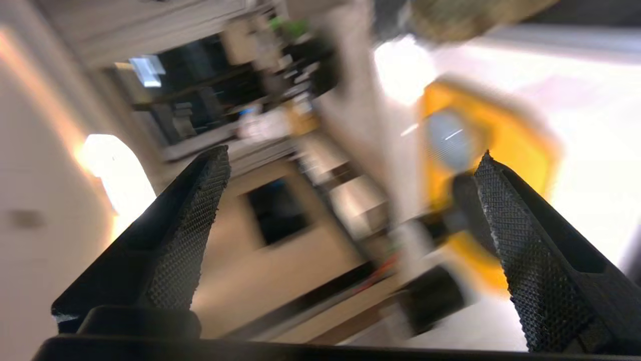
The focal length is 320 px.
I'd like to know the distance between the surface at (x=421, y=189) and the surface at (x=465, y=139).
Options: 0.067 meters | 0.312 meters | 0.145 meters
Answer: 0.312 meters
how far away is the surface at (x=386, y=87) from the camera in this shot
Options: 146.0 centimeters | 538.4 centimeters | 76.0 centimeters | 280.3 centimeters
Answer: 76.0 centimeters
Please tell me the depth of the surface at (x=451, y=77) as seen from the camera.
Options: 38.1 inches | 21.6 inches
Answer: 21.6 inches
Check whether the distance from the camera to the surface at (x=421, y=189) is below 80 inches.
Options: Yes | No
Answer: Yes
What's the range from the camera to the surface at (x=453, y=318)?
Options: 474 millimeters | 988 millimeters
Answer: 988 millimeters
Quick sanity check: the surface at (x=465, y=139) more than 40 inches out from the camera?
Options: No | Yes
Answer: No
